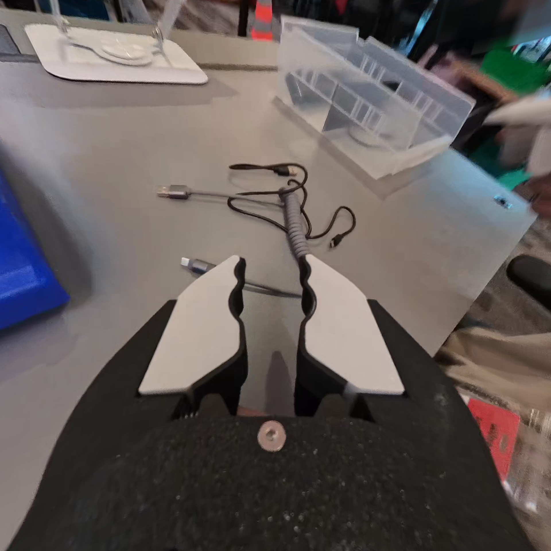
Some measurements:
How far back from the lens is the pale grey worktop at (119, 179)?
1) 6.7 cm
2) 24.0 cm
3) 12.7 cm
2)
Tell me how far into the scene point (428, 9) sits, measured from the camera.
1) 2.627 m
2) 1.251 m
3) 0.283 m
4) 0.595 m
1)
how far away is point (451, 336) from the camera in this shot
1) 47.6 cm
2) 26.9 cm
2)
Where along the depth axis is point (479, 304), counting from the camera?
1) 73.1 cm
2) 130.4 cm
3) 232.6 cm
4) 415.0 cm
2)
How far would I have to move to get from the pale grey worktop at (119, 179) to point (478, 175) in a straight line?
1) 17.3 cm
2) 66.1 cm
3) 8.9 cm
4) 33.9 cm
2)
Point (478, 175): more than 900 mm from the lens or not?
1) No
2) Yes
1)
